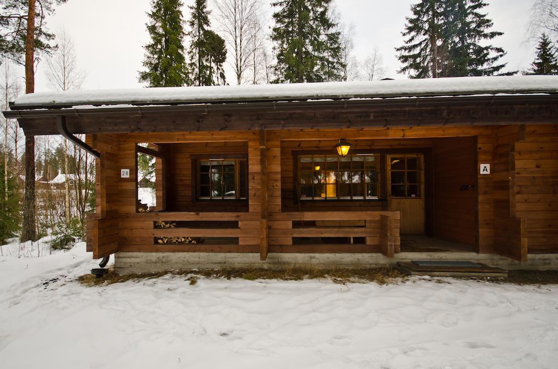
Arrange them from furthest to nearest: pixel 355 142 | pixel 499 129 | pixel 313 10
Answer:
pixel 313 10, pixel 355 142, pixel 499 129

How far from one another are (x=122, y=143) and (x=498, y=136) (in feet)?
23.6

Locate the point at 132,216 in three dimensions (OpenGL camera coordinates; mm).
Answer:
(-2882, -639, -4648)

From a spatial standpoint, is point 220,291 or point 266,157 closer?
point 220,291

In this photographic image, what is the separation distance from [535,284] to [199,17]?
1688cm

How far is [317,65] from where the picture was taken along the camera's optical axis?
1226 centimetres

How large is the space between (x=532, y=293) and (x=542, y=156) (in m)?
2.47

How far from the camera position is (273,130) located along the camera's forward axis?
443 centimetres

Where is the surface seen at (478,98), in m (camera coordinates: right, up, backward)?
(3.13, 1.35, -3.71)

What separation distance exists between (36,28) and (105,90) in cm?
771

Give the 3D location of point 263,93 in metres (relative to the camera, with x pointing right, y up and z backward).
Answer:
(-0.26, 1.49, -3.88)

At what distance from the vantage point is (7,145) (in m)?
11.9

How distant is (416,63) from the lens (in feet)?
50.3

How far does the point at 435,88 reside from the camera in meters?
3.83

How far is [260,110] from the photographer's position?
392 centimetres

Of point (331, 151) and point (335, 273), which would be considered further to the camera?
point (331, 151)

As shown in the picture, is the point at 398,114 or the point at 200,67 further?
the point at 200,67

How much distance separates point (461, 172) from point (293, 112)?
12.9 ft

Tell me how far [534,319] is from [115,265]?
6.57 m

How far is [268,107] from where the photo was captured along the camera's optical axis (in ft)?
12.7

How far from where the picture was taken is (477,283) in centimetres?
379

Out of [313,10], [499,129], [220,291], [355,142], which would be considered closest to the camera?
[220,291]

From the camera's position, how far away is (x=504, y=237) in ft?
13.9
